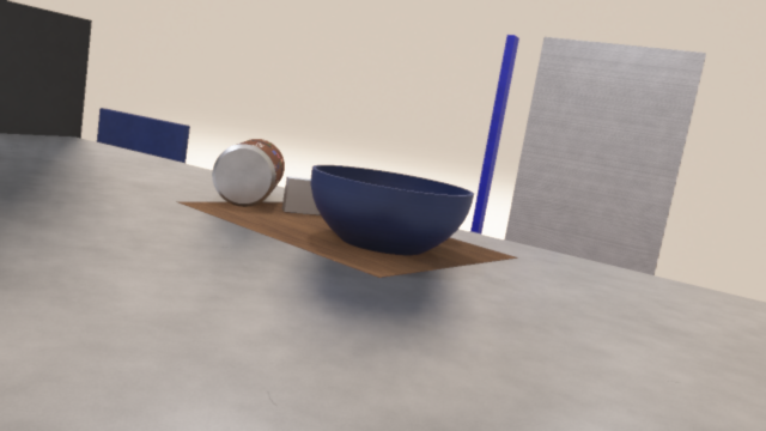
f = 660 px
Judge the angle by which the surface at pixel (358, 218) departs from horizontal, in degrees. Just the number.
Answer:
62
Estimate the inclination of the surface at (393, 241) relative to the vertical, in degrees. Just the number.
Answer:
44
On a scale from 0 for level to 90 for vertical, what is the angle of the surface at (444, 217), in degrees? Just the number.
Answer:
75
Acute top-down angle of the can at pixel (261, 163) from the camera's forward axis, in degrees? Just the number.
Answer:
5
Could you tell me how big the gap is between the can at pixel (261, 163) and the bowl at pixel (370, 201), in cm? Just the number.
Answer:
6.9
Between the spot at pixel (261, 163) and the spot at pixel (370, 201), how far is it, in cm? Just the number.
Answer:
18.8
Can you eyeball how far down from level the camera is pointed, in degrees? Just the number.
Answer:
9
